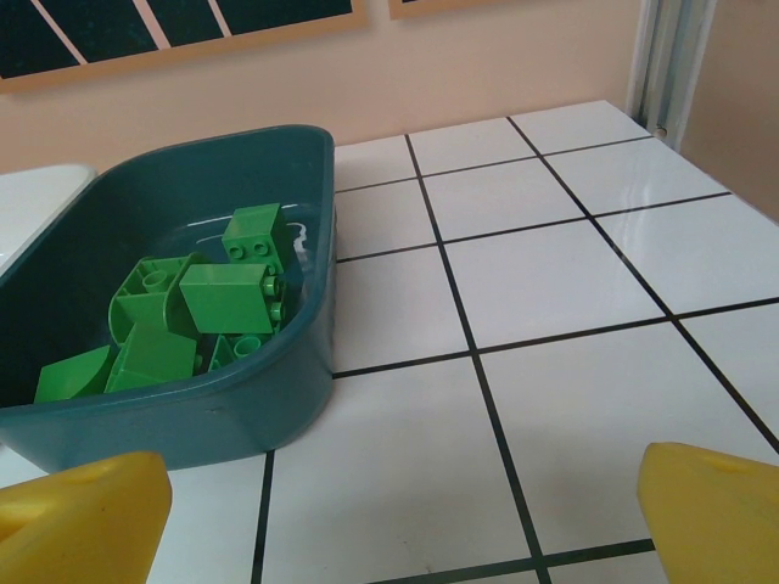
> On the horizontal interval spanning the centers of the green brick seen at (234,298) and the green lego seen at (79,376), which end, left or right, is the green brick seen at (234,298) at?
Right
> If a person described the green brick seen at (234,298) as being to the left of the green lego seen at (79,376) here, did they get it right?
No
> Sorting detections by x ascending, would the dark teal bin seen at (166,203) come after or before an object sitting exactly at the image centre?
Before
